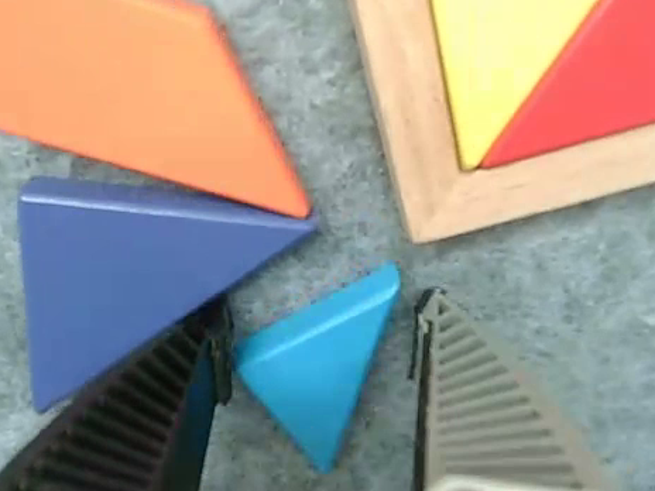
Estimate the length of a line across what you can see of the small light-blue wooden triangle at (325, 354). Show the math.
Physical size ≈ 2.1 cm
Endpoints: (260, 329), (369, 372)
Apparent size = √((369 - 260)² + (372 - 329)²) = 117 px
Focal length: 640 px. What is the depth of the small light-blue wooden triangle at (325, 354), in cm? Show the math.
Distance = focal length · physical size / apparent size = 640 · 2.1 / 117 = 11.5 cm
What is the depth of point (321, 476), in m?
0.140
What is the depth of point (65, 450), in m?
0.086
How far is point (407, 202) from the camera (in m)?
0.100
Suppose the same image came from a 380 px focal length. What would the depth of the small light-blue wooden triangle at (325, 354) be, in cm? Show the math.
Distance = focal length · physical size / apparent size = 380 · 2.1 / 117 = 6.8 cm
